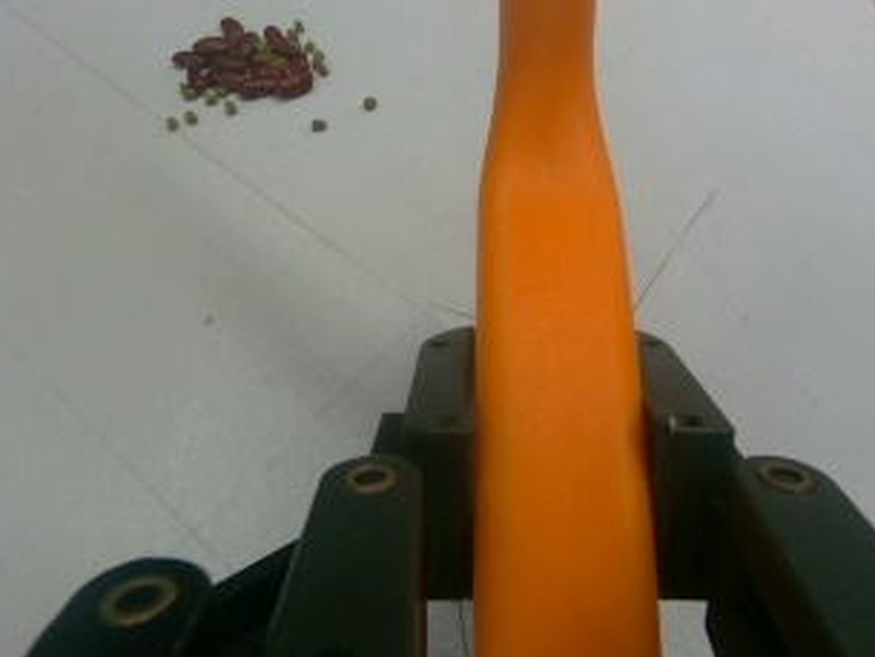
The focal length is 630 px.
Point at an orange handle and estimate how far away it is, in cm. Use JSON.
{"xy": [566, 586], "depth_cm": 7.2}
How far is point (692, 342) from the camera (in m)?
0.205
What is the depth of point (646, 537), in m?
0.076
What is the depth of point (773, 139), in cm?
26.0
